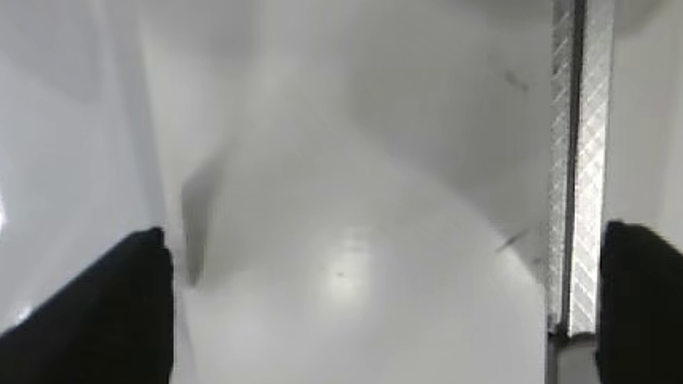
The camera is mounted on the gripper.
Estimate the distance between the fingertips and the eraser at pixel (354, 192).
Around 0.014 metres to the eraser at pixel (354, 192).
